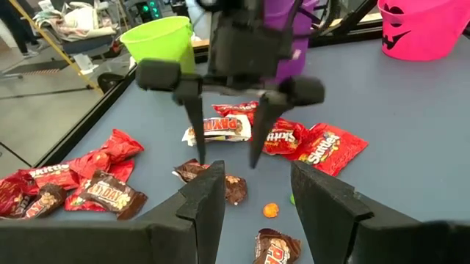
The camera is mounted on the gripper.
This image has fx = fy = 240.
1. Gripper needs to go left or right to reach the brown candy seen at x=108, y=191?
left
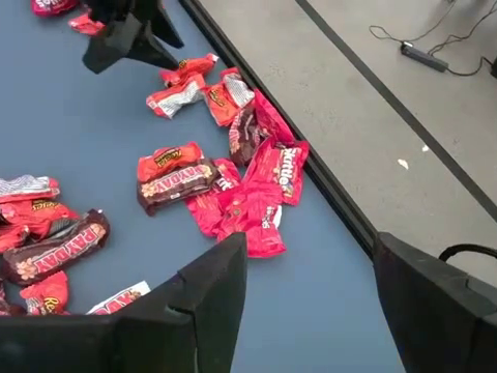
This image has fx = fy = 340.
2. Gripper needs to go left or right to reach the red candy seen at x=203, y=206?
left
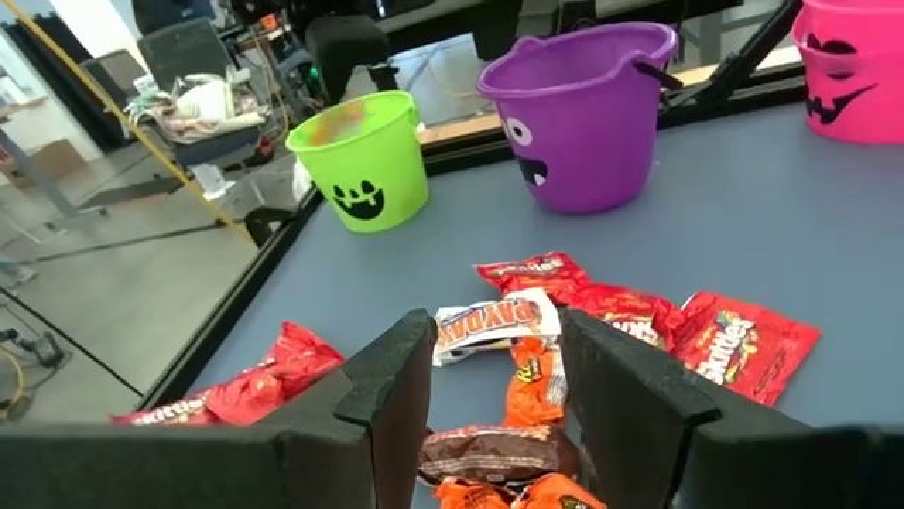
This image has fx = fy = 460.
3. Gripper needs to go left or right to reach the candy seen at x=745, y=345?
right
